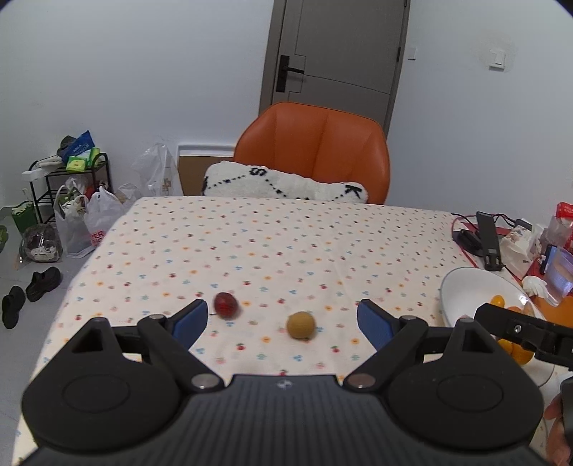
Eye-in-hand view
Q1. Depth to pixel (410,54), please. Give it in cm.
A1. 125.5 cm.

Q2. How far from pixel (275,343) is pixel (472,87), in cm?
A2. 135.2 cm.

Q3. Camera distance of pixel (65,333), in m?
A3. 0.188 m.

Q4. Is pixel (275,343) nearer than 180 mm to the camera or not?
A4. No.

